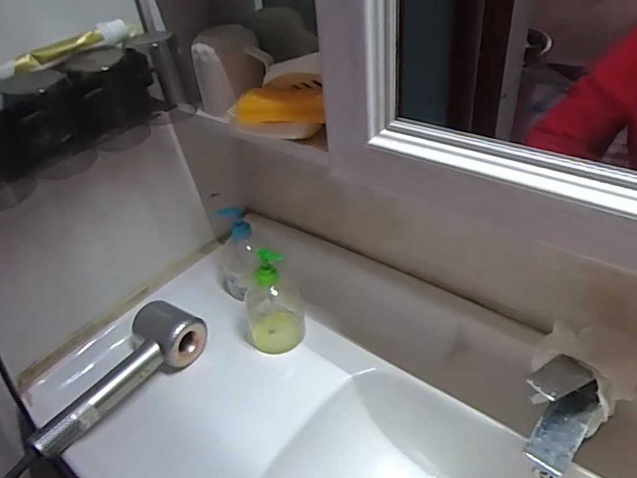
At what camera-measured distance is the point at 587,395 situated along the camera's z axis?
0.47m

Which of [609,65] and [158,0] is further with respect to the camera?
[609,65]

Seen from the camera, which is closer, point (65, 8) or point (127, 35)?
point (127, 35)

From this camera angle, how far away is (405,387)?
697 mm

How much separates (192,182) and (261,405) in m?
0.38

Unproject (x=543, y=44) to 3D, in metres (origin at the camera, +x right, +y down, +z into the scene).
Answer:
(1.056, -0.910, 2.257)

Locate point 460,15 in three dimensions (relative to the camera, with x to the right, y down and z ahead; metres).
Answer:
(0.460, -0.725, 1.556)

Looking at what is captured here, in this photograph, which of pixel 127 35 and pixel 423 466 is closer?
pixel 127 35

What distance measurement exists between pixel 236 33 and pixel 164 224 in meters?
0.35

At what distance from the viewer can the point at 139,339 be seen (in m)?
0.72

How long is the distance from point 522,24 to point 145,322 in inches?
70.02

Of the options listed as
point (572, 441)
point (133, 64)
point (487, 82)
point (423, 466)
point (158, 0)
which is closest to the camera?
point (572, 441)

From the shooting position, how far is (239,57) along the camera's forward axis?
587mm

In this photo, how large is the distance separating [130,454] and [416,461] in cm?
40.3

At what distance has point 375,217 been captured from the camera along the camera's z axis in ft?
2.58

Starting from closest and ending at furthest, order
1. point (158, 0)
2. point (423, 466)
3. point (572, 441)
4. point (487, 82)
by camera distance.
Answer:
point (572, 441), point (158, 0), point (423, 466), point (487, 82)

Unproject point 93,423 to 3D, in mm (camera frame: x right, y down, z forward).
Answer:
(-294, 241, 621)

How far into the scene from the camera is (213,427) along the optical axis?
2.344 feet

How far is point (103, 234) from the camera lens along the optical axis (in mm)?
710

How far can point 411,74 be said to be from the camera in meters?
1.56

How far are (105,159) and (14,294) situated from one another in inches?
8.55

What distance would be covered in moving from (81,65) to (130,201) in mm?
230

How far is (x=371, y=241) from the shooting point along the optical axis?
79.3 centimetres
